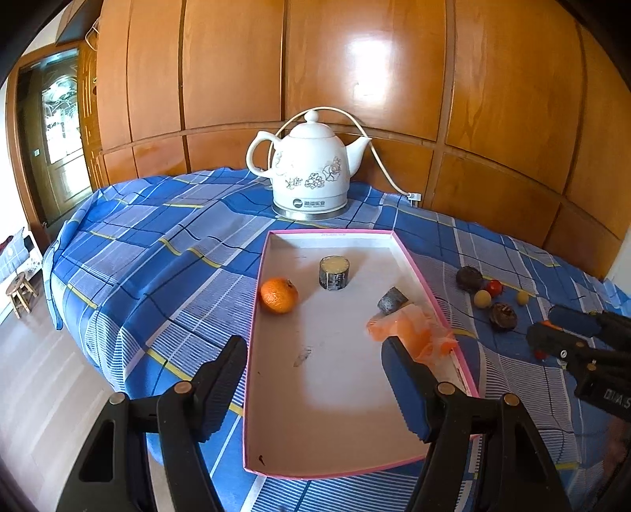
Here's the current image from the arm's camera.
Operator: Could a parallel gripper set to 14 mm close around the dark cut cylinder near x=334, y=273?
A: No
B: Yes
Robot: A
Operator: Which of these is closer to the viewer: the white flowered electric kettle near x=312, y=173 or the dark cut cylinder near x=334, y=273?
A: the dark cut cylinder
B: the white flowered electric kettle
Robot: A
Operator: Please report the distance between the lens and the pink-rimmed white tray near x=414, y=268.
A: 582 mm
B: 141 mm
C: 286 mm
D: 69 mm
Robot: C
